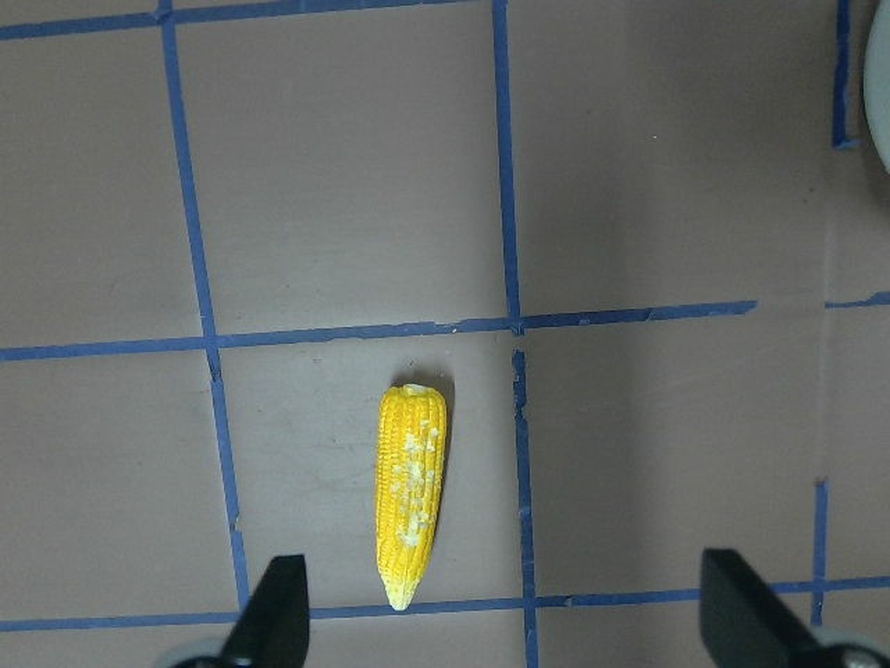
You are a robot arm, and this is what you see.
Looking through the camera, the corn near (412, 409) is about 46.7 cm away.
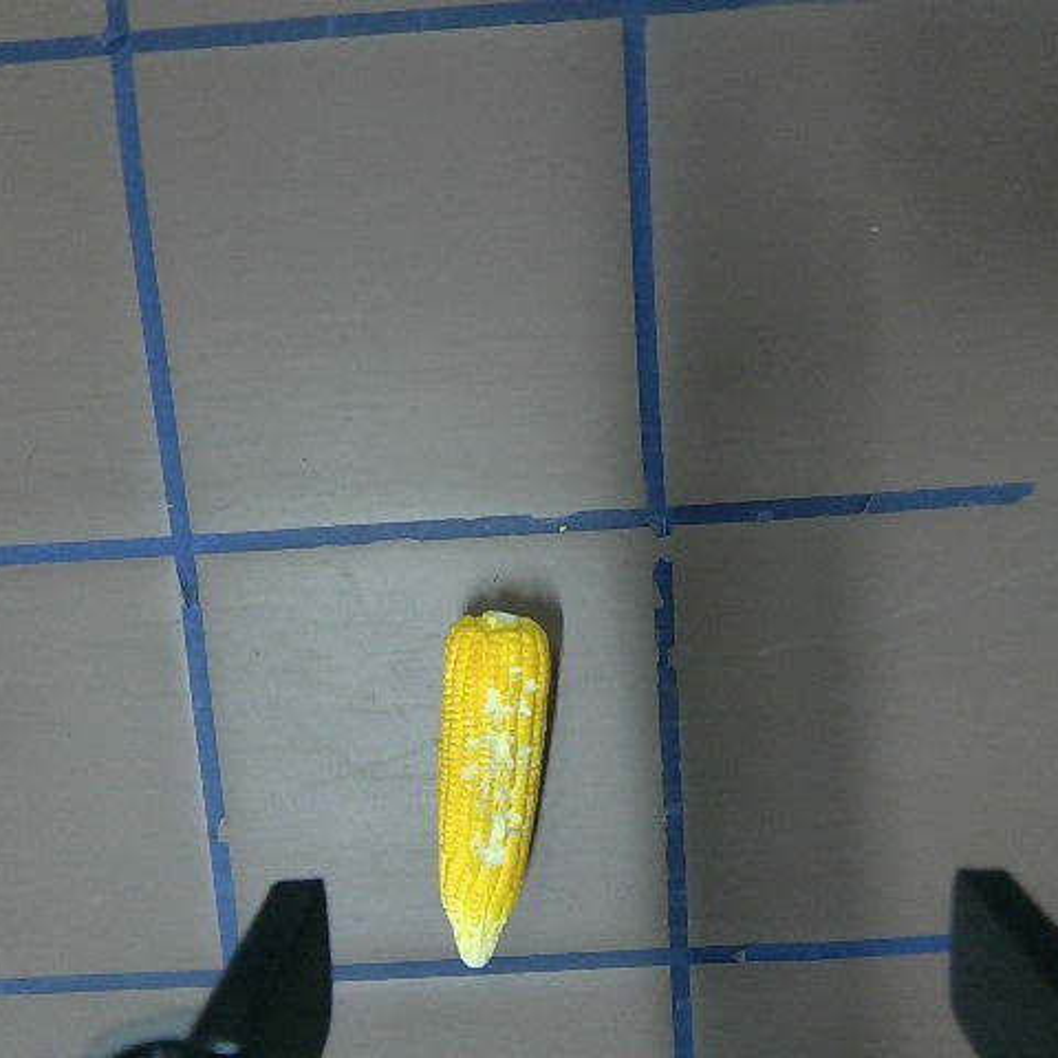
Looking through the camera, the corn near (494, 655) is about 48.0 cm away.
